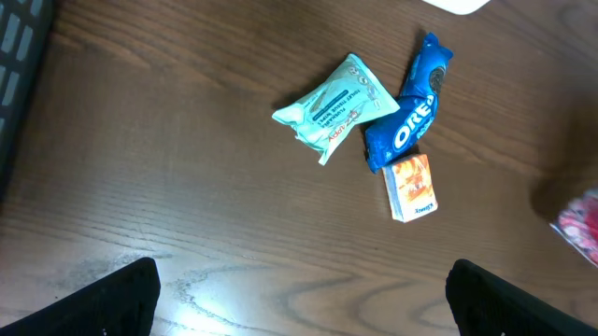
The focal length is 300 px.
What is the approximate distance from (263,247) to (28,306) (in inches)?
8.79

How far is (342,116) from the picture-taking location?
31.6cm

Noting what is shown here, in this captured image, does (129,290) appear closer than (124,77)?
Yes

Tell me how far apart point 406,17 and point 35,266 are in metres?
0.488

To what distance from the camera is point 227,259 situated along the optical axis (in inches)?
13.05

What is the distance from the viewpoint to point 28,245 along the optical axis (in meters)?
0.276

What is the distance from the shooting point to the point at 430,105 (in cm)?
35.9

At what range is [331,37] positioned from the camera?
14.03 inches

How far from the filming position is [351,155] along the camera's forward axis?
1.216 feet

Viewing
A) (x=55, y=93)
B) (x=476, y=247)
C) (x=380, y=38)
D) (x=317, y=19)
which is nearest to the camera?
(x=55, y=93)

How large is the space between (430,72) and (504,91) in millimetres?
168

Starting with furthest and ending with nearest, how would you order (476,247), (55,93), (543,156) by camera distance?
1. (543,156)
2. (476,247)
3. (55,93)

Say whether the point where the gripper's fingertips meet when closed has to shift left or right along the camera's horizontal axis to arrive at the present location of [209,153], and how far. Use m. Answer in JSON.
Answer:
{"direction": "left", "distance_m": 0.096}

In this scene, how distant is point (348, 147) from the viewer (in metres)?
0.369

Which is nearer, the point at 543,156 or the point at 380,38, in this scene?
the point at 380,38

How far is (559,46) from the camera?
0.472m

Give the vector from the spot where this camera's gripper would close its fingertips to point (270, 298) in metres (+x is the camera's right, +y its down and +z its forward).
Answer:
(-0.035, 0.115, 0.253)

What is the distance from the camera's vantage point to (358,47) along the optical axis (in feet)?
1.205

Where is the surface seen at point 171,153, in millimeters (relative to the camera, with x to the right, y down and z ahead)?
(-133, -16, 309)

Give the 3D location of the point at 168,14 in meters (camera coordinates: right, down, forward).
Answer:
(-0.134, -0.156, 0.303)

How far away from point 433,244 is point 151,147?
1.211ft

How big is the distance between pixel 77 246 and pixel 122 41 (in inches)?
7.99

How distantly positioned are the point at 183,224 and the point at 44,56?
20.0cm

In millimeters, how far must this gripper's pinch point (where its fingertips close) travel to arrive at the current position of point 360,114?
253

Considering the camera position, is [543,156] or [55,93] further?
[543,156]

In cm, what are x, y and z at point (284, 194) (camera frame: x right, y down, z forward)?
(-1.9, 2.9, 34.7)

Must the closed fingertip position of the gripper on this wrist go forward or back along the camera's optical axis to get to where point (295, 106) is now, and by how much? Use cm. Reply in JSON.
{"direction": "forward", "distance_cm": 22.2}
